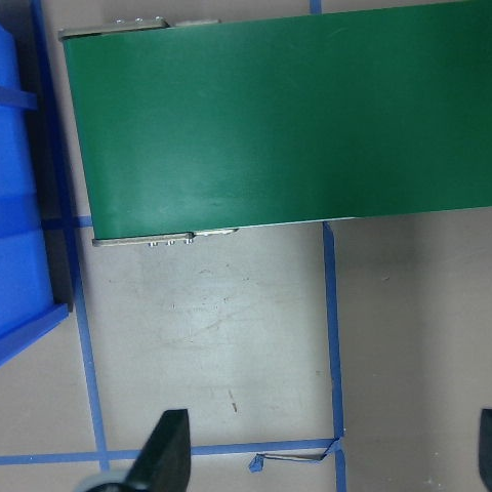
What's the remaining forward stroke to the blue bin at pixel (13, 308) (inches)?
8.7 inches
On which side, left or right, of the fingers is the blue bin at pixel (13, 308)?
left
